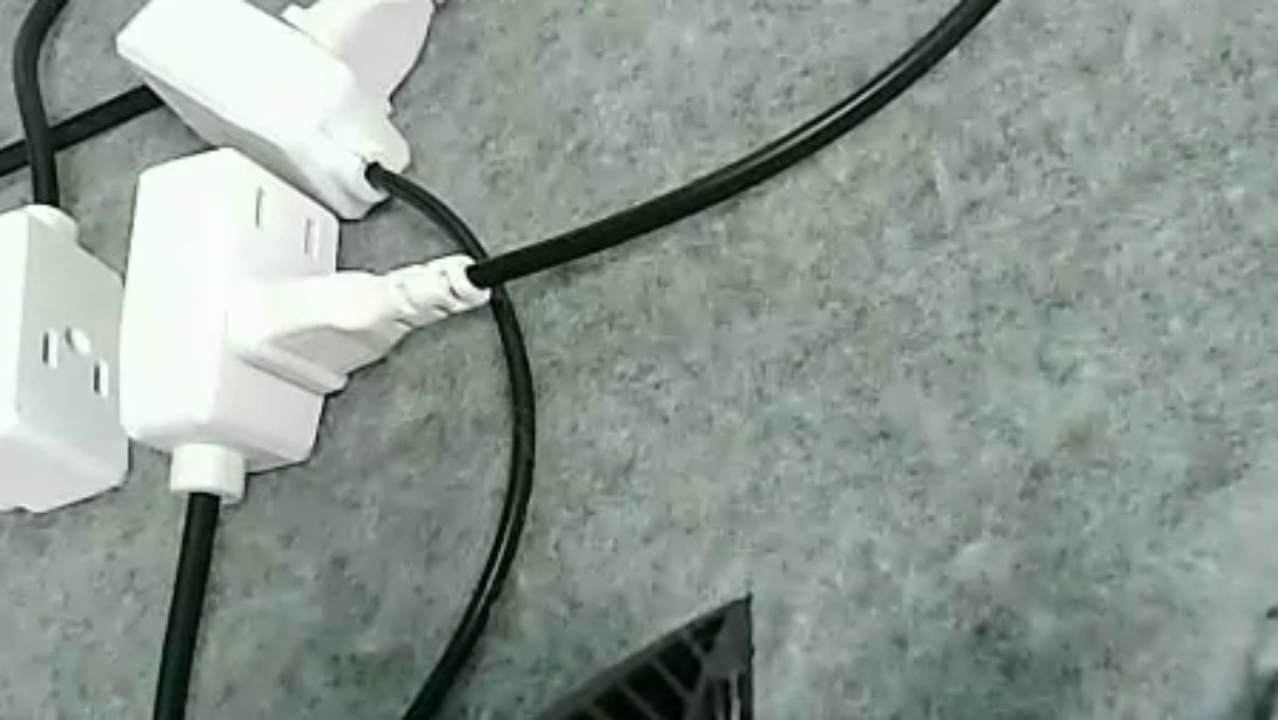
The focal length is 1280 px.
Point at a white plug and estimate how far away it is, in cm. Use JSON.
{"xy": [9, 425], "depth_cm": 20.9}
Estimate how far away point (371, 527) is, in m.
0.21
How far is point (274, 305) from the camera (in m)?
0.20
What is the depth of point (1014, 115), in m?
0.19
